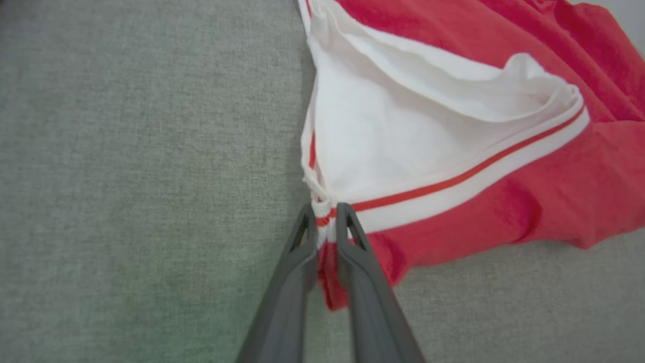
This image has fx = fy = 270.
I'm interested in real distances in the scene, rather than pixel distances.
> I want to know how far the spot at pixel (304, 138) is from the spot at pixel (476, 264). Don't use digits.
Ten centimetres
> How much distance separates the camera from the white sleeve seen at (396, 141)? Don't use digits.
Twelve centimetres
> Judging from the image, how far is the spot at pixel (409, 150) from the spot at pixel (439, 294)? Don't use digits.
Seven centimetres
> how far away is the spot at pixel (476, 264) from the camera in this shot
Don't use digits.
Thirteen centimetres
